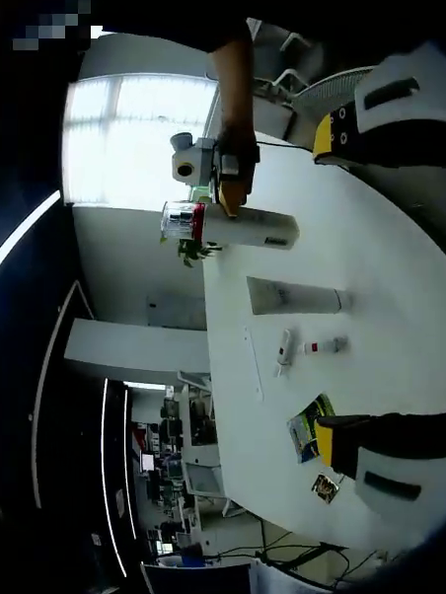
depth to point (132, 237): 267.3 centimeters
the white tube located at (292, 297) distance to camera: 27.5 centimeters
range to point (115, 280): 323.7 centimeters
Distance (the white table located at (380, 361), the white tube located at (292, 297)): 17.3 centimeters
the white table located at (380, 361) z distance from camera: 23.3 centimeters
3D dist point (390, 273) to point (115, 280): 367.1 centimeters
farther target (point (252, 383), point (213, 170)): Point (252, 383)
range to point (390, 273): 23.1 centimeters
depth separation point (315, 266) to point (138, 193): 184.6 centimeters
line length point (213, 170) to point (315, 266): 28.0 centimeters
